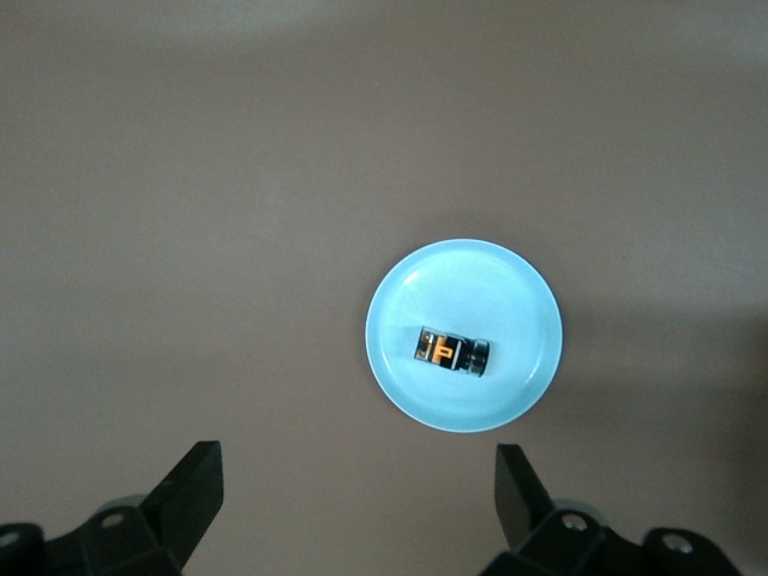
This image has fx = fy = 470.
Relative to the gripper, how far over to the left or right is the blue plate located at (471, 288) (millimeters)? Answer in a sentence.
The left/right gap between the gripper fingers and the blue plate located at (471, 288) measures 91 millimeters to the right.
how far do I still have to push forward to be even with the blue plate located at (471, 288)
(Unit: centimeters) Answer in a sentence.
The forward offset of the blue plate located at (471, 288) from the gripper's fingertips along the gripper's pointing direction is 29.7 centimeters.
